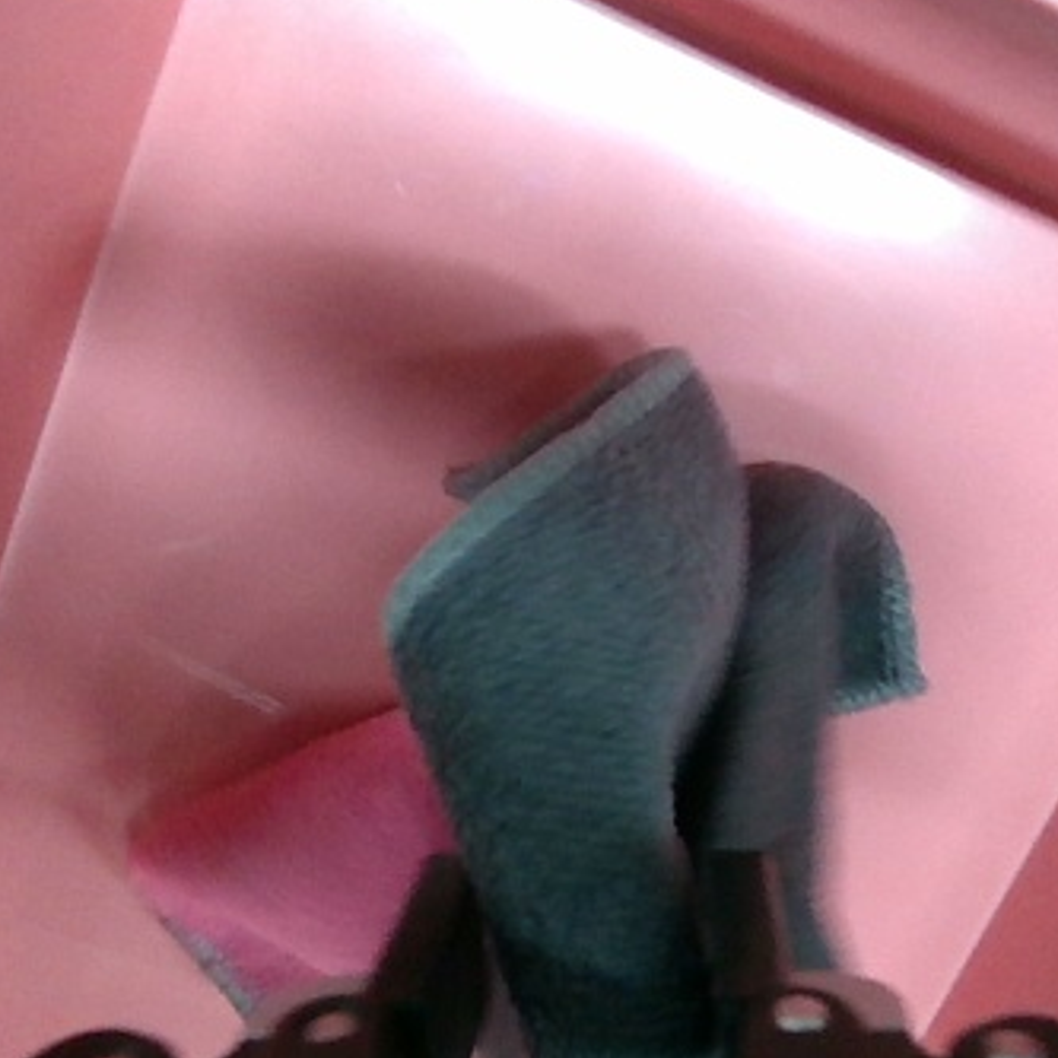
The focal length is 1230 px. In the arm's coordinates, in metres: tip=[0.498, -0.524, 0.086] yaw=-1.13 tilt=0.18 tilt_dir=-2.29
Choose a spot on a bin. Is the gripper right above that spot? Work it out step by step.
Bin: pixel (217, 96)
Where the gripper would land: (600, 913)
Gap right in the image: about -0.061 m
Gap up in the image: about 0.106 m
Image right, in the arm's axes = (cos(yaw), sin(yaw)) = (cos(-1.13), sin(-1.13)) = (0.427, -0.904)
Image up, in the arm's axes = (-sin(yaw), cos(yaw)) = (0.904, 0.427)
Move = gap right * image right + gap up * image up = -0.061 * (0.427, -0.904) + 0.106 * (0.904, 0.427) = (0.070, 0.100) m
Goal = tip + move = (0.498, -0.524) + (0.070, 0.100) = (0.568, -0.424) m
Length of the move = sqrt(0.070^2 + 0.100^2) = 0.122 m
Lined up (within 0.02 m)? 0.122 >= 0.02, so no
